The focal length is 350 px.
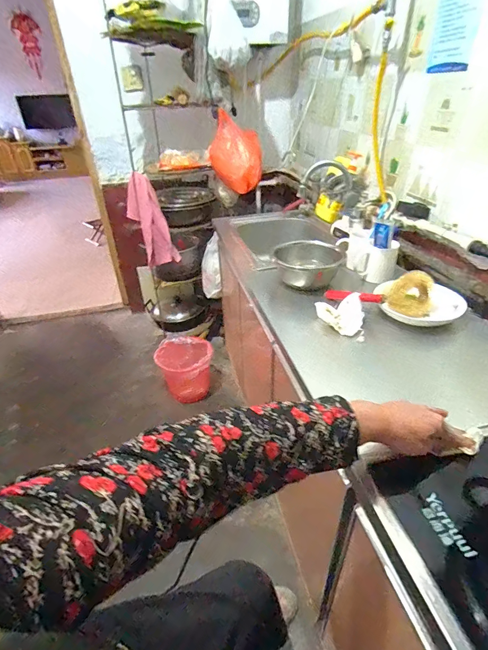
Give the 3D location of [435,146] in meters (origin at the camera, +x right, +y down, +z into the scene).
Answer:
(0.537, -0.501, 0.971)

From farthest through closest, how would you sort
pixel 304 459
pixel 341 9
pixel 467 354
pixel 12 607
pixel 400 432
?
pixel 341 9 → pixel 467 354 → pixel 400 432 → pixel 304 459 → pixel 12 607

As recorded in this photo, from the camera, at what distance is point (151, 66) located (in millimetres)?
1673

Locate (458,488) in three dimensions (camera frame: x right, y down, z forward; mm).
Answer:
(353, 269, 572)

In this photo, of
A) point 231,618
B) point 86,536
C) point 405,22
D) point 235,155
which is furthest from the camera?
point 235,155

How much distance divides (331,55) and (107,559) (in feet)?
5.867

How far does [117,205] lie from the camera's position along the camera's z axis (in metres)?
2.053

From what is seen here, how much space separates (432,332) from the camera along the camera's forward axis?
779 mm

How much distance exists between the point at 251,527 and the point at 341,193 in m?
1.116

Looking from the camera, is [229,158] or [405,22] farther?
[229,158]

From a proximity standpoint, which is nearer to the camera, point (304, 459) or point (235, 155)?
point (304, 459)

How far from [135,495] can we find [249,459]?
4.59 inches

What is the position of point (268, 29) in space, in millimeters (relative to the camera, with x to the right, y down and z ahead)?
(109, -1327, 1560)

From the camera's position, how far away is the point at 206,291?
1729 mm

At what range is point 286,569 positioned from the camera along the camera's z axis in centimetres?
107.0

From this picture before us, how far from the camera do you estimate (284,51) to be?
5.690 feet

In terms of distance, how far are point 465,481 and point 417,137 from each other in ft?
3.121

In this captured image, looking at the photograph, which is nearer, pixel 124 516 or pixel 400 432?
pixel 124 516

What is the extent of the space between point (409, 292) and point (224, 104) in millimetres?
1204

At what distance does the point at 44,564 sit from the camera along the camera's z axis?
181mm

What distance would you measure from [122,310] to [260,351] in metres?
1.168

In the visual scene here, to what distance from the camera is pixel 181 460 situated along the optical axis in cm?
27.8

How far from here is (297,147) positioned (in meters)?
1.886
